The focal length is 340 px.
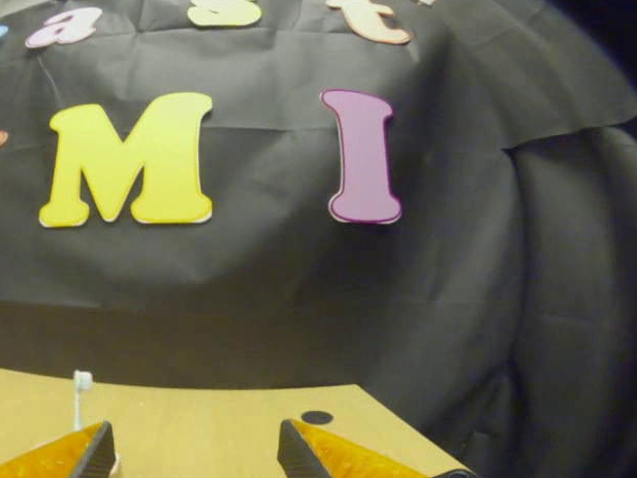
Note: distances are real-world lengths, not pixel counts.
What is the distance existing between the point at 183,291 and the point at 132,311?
101mm

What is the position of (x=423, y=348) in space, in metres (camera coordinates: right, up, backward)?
(0.234, -0.236, -0.628)

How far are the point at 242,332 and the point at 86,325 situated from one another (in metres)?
0.289

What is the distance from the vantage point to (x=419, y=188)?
0.639m

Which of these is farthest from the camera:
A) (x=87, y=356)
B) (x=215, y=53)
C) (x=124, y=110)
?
(x=215, y=53)

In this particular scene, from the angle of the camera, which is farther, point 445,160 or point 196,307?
point 445,160

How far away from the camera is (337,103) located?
579 millimetres

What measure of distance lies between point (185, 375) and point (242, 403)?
0.125 m

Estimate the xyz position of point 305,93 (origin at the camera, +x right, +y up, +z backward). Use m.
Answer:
(-0.001, 0.333, -0.616)

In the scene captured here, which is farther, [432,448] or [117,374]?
[117,374]

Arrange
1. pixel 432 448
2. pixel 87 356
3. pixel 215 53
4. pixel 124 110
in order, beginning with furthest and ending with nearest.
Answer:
1. pixel 215 53
2. pixel 124 110
3. pixel 87 356
4. pixel 432 448

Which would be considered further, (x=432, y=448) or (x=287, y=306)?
(x=287, y=306)

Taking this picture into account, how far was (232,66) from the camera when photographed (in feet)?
1.968

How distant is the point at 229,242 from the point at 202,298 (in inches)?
4.72

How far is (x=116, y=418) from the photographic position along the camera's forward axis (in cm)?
35.1

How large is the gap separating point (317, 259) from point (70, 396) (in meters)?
0.513

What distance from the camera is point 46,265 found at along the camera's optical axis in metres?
0.447

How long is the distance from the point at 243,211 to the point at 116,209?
228mm

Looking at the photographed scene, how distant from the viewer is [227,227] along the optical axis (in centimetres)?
54.5

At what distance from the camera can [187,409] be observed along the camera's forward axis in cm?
43.5

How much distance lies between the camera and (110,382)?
0.472 meters

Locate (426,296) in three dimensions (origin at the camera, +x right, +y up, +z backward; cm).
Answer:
(22.7, -11.9, -63.9)

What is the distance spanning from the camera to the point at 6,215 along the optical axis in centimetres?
43.0
